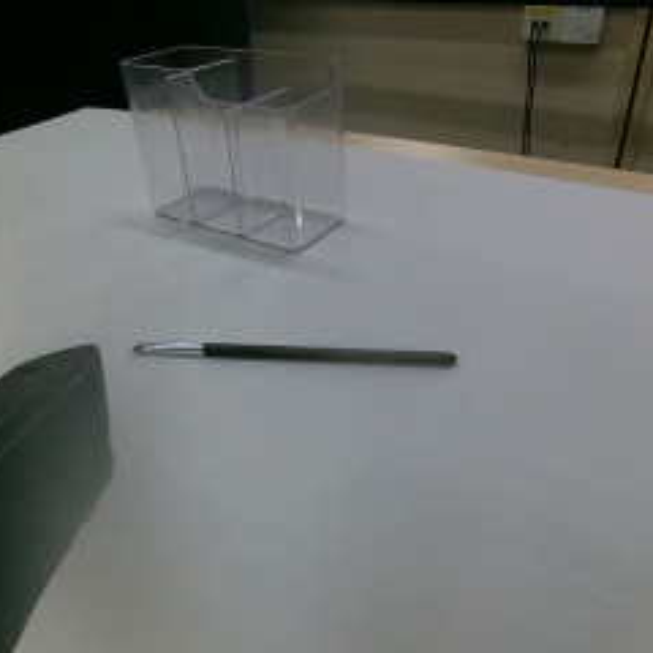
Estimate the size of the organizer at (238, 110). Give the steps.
Physical span: about 11.9 cm
Edges: (232, 50), (232, 235)
Apparent span = 235 - 50 = 185 px
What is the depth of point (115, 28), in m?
1.04
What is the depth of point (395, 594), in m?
0.17
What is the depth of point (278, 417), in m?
0.24
